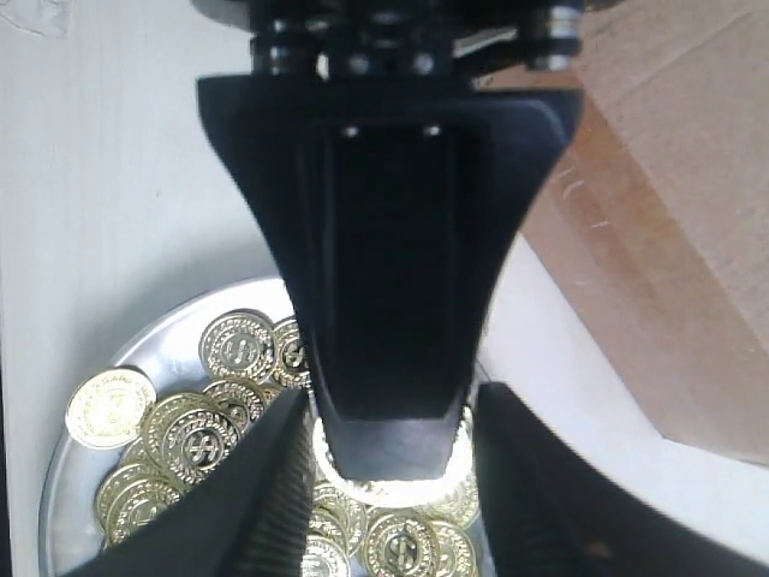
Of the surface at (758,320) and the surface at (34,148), the surface at (758,320) is higher.
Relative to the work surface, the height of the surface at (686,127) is 10.7 centimeters.
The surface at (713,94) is 10.7 centimeters above the work surface.
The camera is 28.4 centimeters above the work surface.
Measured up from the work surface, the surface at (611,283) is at 5.2 centimeters.
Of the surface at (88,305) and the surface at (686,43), the surface at (686,43) is higher.
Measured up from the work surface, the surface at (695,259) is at 10.4 centimeters.
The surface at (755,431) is 8.2 centimeters above the work surface.
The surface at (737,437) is 6.8 centimeters above the work surface.
